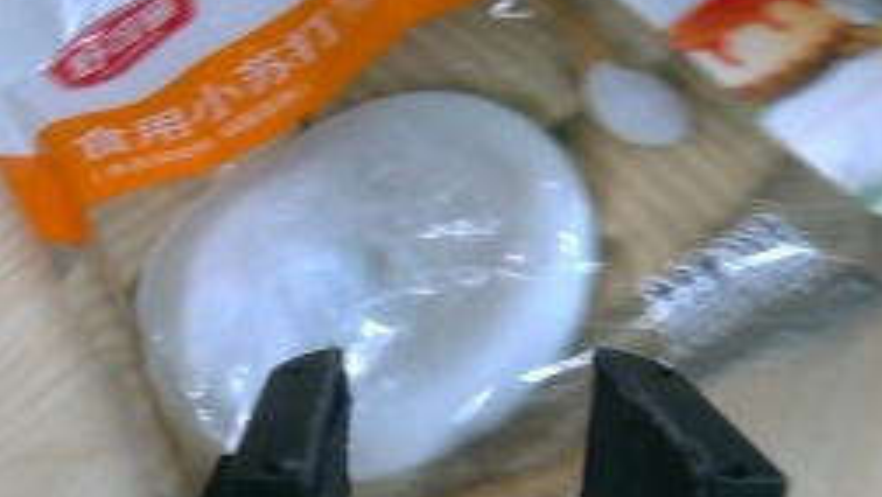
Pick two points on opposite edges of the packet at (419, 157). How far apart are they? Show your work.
Actual size ≈ 14.2 cm
Edge pixels: (114, 370), (631, 11)
Size in pixels = sqrt((631 - 114)^2 + (370 - 11)^2) = 629 px
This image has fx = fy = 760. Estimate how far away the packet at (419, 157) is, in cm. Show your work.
Depth = focal length * actual size / size in pixels = 760 * 14.2 / 629 = 17.2 cm
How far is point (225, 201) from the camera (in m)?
0.167
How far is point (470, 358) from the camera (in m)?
0.137
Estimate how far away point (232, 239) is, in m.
0.158
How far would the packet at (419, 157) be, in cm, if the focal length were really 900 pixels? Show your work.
Depth = focal length * actual size / size in pixels = 900 * 14.2 / 629 = 20.3 cm
